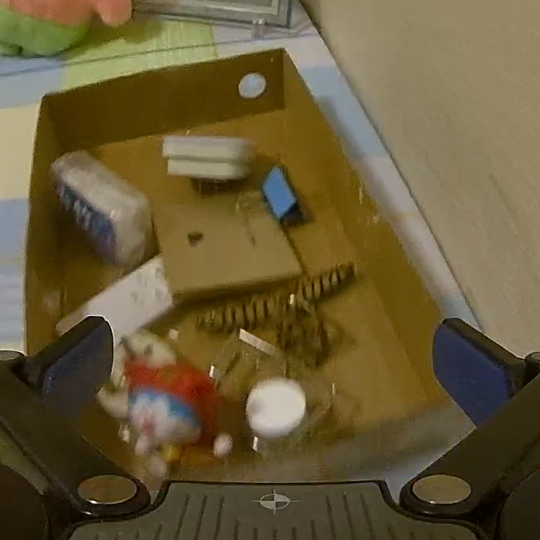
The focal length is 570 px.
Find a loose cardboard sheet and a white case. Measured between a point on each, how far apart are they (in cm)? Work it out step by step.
Loose cardboard sheet: pixel (226, 249), depth ≈ 37.9 cm
White case: pixel (205, 155), depth ≈ 40.5 cm
Offset across the image ≈ 6.6 cm
Depth offset = 40.5 - 37.9 = 2.6 cm
Straight-line distance = √(offset across the image² + depth offset²) = √(6.6² + 2.6²) = 7.1 cm
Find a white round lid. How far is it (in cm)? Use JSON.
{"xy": [276, 409], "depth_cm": 27.6}
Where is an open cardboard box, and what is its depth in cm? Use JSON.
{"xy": [356, 188], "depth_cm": 36.8}
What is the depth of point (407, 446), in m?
0.27
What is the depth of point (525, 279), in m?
0.30
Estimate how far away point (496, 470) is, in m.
0.06
